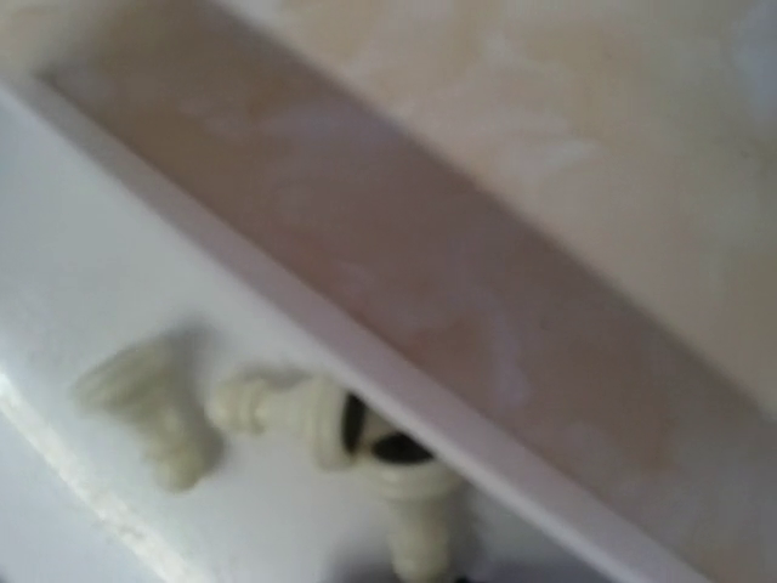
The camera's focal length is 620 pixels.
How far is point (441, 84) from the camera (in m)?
0.096
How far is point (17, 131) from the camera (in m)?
0.101
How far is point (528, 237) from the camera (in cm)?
9.4
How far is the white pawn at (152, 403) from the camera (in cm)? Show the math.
Real span ~ 2.2 cm
Edge pixels: (109, 359), (205, 457)
Span in pixels = sqrt((205 - 109)**2 + (457 - 359)**2) = 137 px
Depth = focal length * real span / span in pixels = 620 * 2.2 / 137 = 10.0 cm
